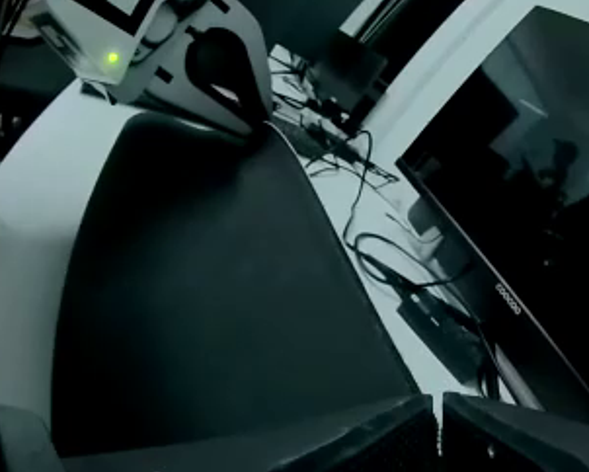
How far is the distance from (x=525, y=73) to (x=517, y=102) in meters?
0.051

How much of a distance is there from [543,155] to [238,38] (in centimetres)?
33.4

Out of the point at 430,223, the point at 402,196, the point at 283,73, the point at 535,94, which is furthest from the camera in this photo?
the point at 283,73

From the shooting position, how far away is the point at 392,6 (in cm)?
131.4

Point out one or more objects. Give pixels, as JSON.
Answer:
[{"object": "mat", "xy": [219, 285]}]

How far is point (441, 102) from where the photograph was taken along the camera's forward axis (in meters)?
0.681

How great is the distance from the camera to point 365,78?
809 mm

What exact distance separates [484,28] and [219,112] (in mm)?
800

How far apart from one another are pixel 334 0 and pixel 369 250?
674 mm

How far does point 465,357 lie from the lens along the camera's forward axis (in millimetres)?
283

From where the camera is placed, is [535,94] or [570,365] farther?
[535,94]

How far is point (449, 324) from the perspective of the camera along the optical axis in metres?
0.315

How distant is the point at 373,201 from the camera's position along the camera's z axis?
0.592 meters

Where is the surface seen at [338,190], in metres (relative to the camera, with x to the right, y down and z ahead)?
(0.076, -0.084, 0.546)

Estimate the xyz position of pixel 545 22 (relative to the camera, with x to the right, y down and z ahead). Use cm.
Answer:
(31.9, -33.5, 27.2)

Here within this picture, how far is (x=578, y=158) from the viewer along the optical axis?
21.4 cm

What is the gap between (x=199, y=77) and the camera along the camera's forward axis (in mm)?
244

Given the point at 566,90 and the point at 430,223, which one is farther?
the point at 430,223
